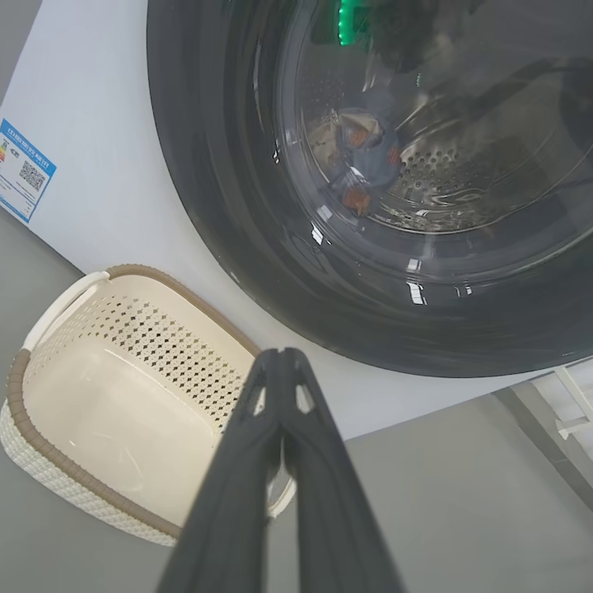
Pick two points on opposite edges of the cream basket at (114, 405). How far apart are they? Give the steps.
Physical size ~ 23.3 cm
Edges: (72, 503), (170, 277)
Size in pixels = sqrt((170 - 72)**2 + (503 - 277)**2) = 246 px
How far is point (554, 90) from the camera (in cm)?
29.3
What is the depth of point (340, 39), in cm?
30.9
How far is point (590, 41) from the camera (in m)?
0.26
